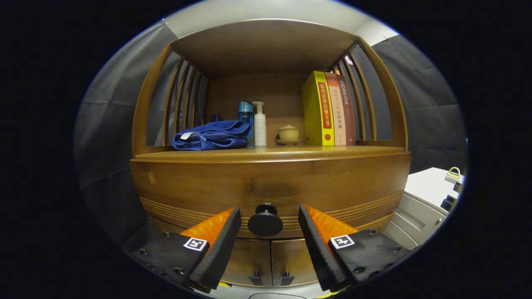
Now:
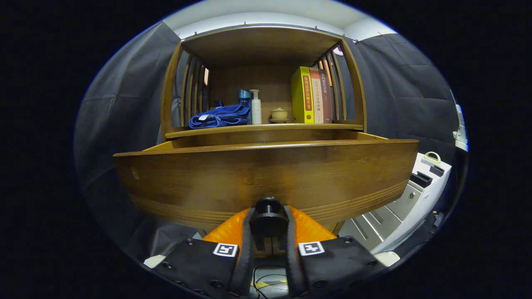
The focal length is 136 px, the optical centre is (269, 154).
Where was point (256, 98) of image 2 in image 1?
[260, 112]
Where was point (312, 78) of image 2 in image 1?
[330, 85]
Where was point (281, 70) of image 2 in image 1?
[290, 79]
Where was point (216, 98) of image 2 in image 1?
[213, 111]
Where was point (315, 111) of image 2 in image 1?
[336, 130]
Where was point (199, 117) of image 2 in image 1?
[182, 135]
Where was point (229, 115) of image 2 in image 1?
[219, 134]
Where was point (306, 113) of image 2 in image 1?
[325, 131]
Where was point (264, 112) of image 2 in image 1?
[269, 130]
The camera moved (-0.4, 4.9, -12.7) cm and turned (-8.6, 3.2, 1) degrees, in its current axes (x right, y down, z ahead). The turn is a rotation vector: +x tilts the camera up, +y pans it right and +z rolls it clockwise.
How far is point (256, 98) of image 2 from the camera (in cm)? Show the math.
Same point in image 1: (260, 112)
Lens distortion: too large to triangulate
Depth by eye ≈ 55.9 cm
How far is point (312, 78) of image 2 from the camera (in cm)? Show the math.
Same point in image 1: (330, 85)
Lens distortion: too large to triangulate
Depth by eye ≈ 44.0 cm
